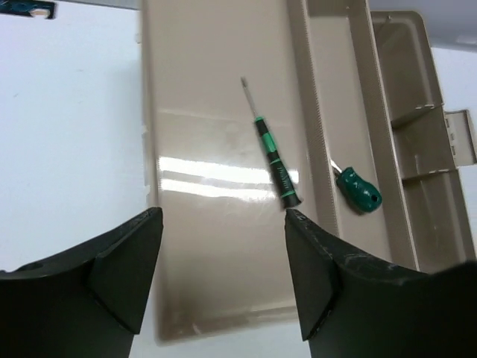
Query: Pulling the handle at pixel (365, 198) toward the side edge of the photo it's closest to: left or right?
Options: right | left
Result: right
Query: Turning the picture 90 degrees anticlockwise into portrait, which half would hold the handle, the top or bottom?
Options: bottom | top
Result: top
